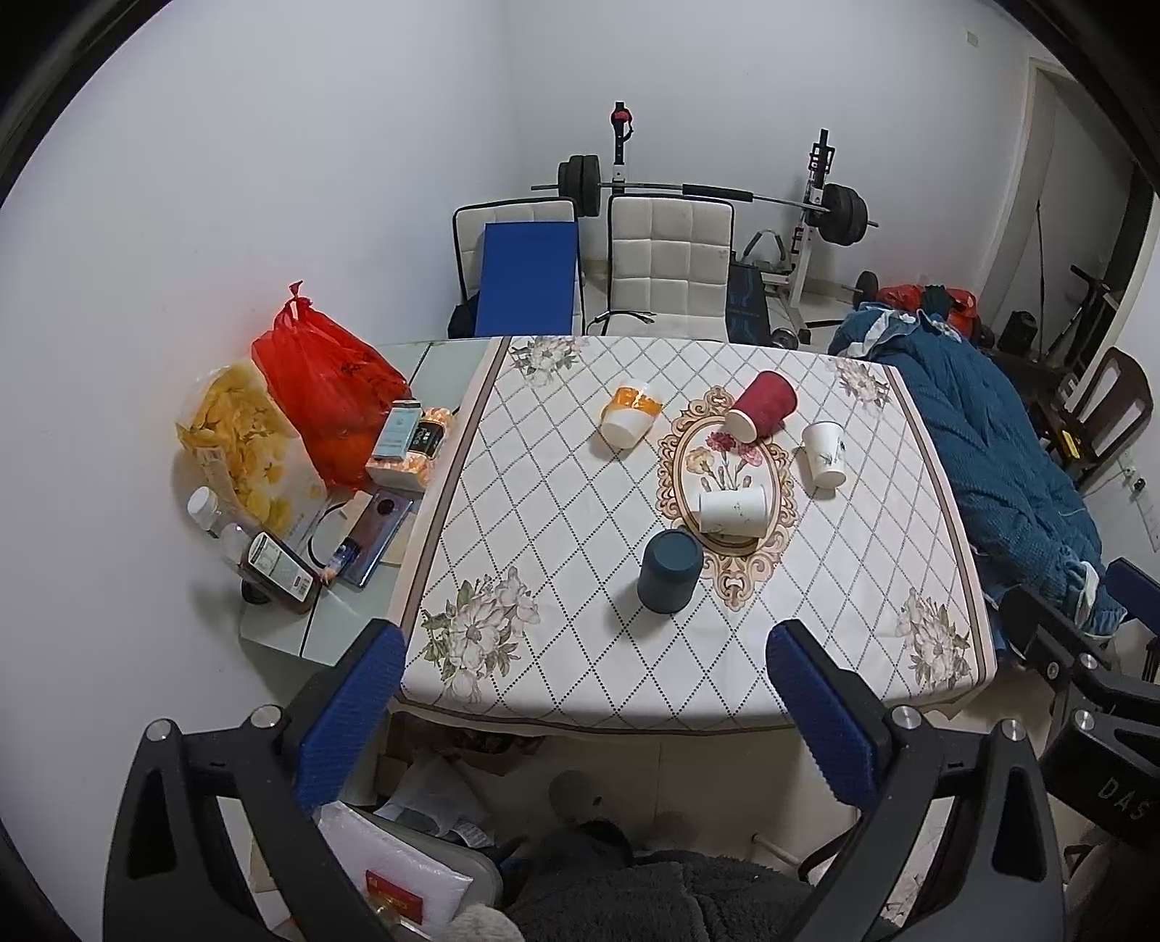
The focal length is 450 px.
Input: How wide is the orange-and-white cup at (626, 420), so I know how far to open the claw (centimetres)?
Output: 7.0
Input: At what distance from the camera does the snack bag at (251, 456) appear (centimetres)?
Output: 47.6
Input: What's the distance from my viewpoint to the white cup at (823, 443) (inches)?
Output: 23.4
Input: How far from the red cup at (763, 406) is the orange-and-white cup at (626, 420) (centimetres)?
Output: 21.4
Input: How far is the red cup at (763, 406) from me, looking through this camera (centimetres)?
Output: 63.3
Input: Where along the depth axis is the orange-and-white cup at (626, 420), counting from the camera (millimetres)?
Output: 632
